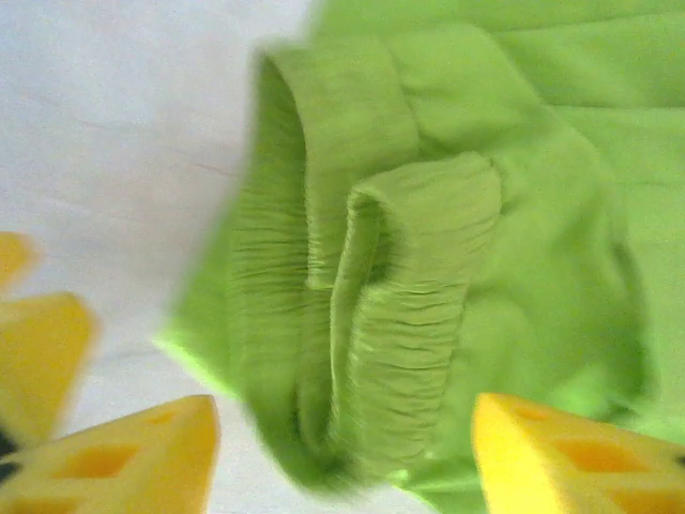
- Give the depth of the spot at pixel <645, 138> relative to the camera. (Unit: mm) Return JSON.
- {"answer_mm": 203}
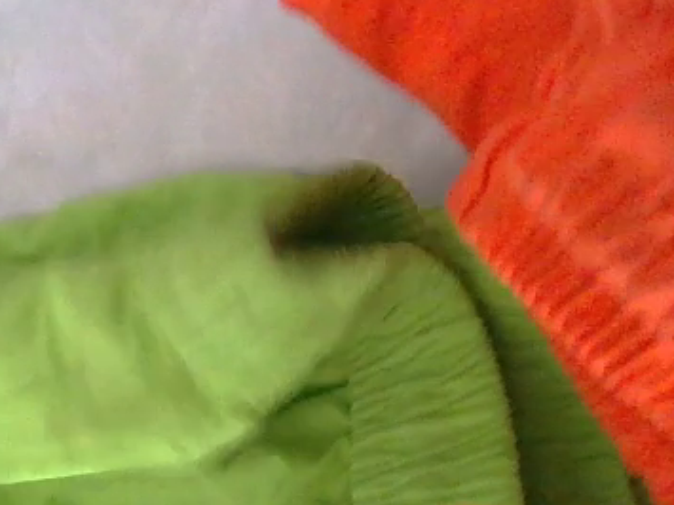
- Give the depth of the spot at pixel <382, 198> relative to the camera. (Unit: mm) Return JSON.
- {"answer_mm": 208}
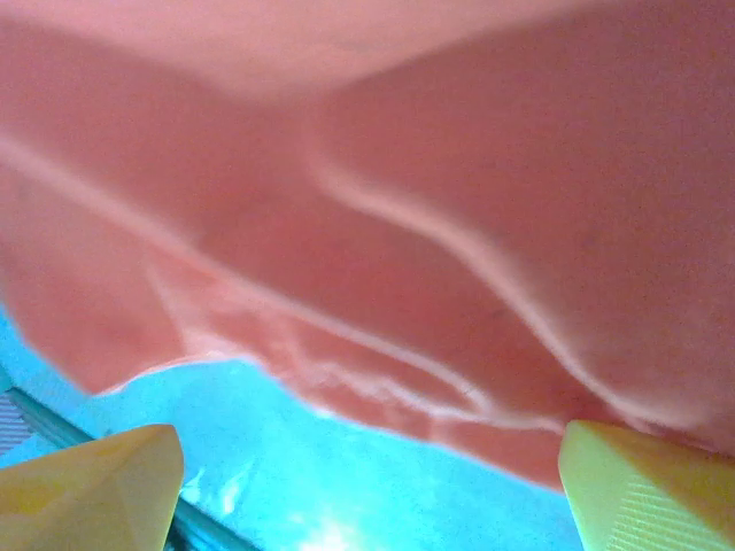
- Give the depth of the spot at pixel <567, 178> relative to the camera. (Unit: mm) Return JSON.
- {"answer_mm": 86}
